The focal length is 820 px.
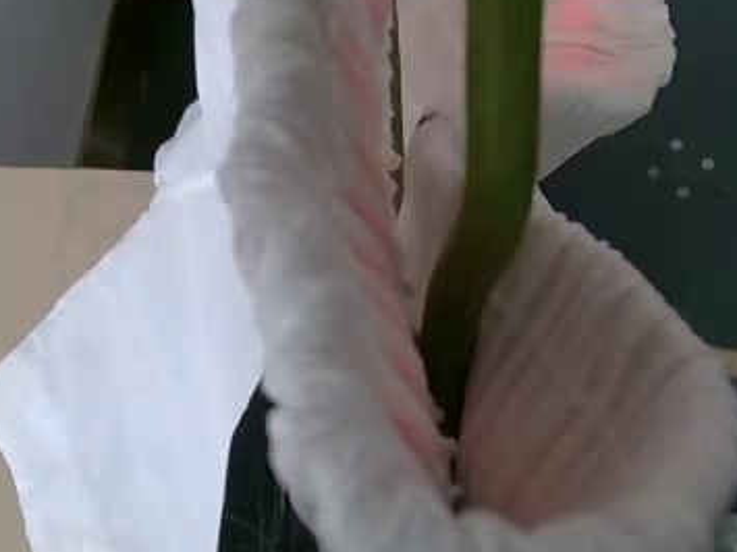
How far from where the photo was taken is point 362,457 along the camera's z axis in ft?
0.260

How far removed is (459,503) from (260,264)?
3.4cm

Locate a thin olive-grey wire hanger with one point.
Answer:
[501, 50]

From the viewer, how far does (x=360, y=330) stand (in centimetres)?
8.8

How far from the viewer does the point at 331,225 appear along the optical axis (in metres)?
0.092

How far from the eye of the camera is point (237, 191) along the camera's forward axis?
92mm

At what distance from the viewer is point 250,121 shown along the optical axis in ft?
0.307

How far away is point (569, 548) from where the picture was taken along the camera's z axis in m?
0.077

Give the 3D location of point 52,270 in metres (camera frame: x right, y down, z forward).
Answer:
(-0.168, -0.003, 0.431)

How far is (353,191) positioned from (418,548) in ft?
0.132

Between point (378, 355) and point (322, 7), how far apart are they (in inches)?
1.68

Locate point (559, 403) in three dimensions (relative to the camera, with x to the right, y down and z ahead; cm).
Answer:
(2.2, 1.4, 9.5)

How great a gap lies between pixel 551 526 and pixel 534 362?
2.2 centimetres

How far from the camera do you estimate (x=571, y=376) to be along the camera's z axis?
9.6 centimetres

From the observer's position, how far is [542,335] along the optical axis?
9.8cm
